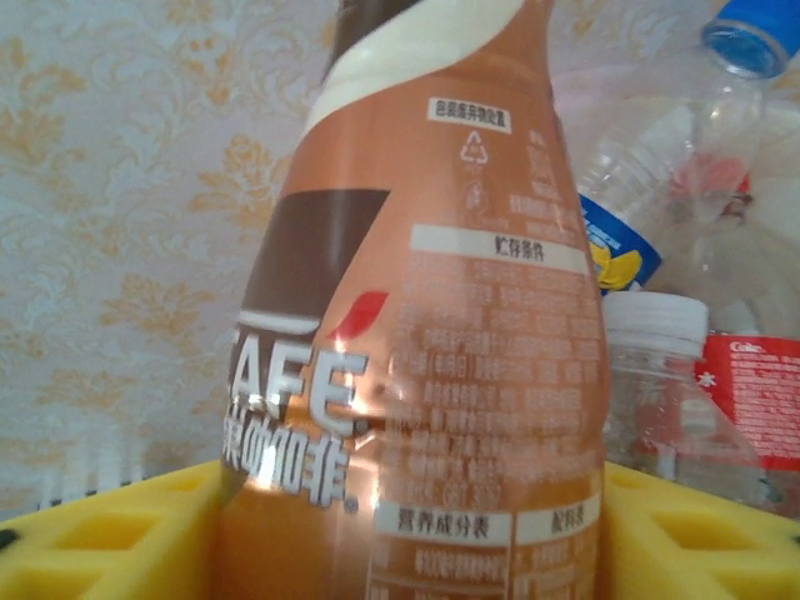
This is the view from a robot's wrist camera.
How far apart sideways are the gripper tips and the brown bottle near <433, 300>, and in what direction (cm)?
Right: 0.4 cm
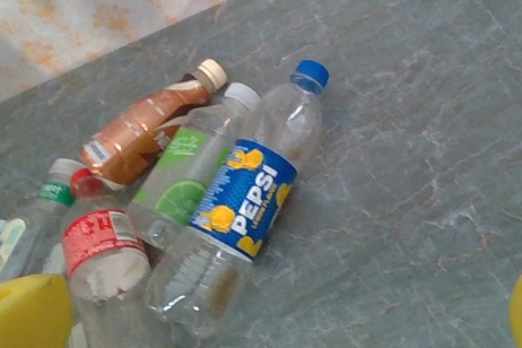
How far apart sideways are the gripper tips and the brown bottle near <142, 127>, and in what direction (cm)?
Left: 14.0 cm
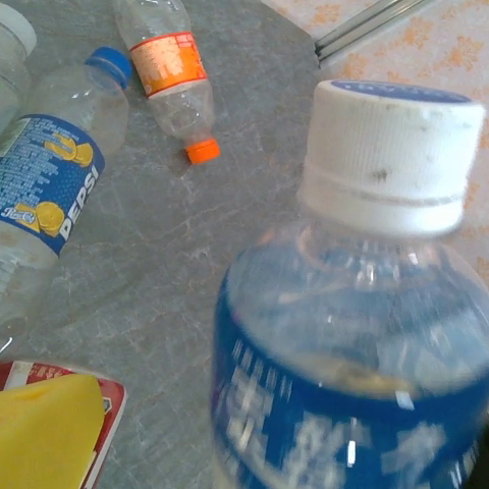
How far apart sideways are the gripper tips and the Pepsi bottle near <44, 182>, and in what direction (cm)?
Left: 14.6 cm
